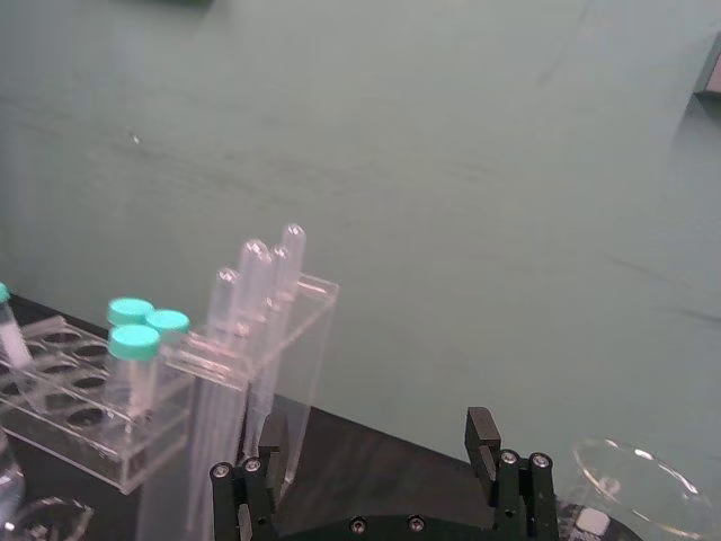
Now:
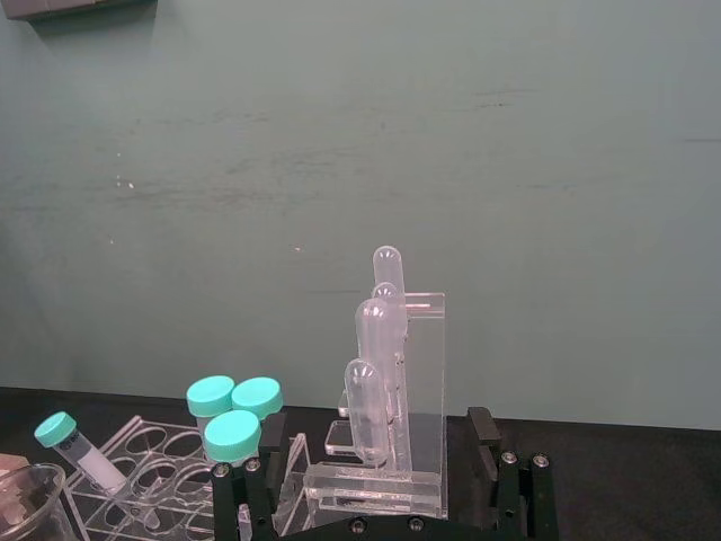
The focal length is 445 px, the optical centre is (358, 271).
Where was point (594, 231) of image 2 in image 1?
[518, 311]
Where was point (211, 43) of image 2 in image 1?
[248, 45]
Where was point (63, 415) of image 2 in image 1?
[2, 285]
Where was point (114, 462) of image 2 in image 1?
[27, 343]
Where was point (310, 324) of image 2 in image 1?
hidden
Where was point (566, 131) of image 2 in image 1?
[517, 218]
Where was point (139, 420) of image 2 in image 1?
[62, 322]
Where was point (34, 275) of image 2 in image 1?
[14, 189]
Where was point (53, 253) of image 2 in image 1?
[41, 174]
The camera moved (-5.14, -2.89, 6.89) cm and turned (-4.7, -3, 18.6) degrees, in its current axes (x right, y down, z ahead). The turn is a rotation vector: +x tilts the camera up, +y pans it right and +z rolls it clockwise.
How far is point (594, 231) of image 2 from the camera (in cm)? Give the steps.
Match in image 1: (518, 311)
Lens distortion: small
Corrected for the turn = (518, 311) rotated by (4.7, 3, -18.6) degrees = (543, 217)
Disparity in x = 543 − 594 = -51 px
Pixels from centre = 543 − 358 = 185 px
Depth = (focal length × move right − pixels from centre × move ahead) ÷ disparity = (445 × (-5.14) − 185 × 6.89) ÷ (-51) = (-2287.3 − 1274.65) ÷ (-51) = -3561.95 ÷ (-51) = 69.8 cm
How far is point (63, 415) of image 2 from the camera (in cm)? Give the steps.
Match in image 1: (2, 285)
Lens distortion: small
Corrected for the turn = (2, 285) rotated by (4.7, 3, -18.6) degrees = (57, 353)
Disparity in y = 353 − 415 = -62 px
Pixels from centre = 353 − 271 = 82 px
Depth = (focal length × move down − pixels from centre × move ahead) ÷ disparity = (445 × (-2.89) − 82 × 6.89) ÷ (-62) = (-1286.05 − 564.98) ÷ (-62) = -1851.03 ÷ (-62) = 29.9 cm
